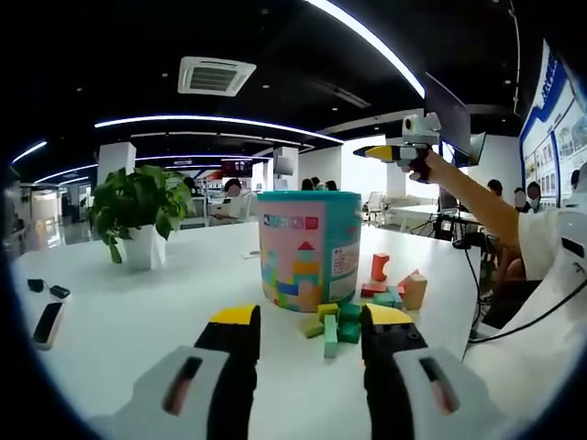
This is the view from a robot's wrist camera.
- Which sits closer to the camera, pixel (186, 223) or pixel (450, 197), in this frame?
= pixel (450, 197)
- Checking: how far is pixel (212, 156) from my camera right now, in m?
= 5.95
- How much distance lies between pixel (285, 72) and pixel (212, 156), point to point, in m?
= 4.61
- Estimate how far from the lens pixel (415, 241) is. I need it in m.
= 0.75
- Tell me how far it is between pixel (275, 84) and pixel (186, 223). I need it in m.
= 2.75
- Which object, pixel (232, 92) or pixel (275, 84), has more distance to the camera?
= pixel (275, 84)
